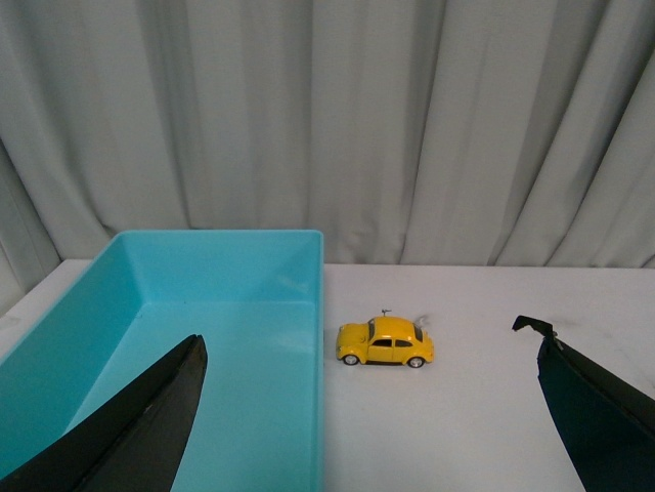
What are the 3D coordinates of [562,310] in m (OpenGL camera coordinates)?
(0.306, -0.075, -0.527)

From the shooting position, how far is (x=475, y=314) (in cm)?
51.8

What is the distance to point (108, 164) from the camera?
51.7 cm

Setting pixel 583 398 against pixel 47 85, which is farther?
pixel 47 85

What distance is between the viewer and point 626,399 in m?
0.076

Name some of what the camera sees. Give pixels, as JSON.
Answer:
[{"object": "box wall", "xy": [319, 309]}, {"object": "open turquoise box", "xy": [209, 337]}]

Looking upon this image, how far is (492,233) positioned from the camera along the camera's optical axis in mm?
569

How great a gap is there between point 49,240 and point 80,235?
46mm

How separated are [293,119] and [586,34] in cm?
32.9

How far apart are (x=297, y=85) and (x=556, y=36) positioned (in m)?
0.282

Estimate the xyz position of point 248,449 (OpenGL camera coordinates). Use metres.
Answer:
(-0.069, -0.172, -0.355)

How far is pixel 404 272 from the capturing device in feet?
1.958

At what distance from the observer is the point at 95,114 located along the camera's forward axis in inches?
18.78

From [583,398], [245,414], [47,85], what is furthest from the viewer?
[47,85]

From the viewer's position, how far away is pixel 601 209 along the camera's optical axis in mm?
535

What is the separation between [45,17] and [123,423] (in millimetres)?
520

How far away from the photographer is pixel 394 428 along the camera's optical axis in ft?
1.237

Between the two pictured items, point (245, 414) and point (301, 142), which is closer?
point (245, 414)
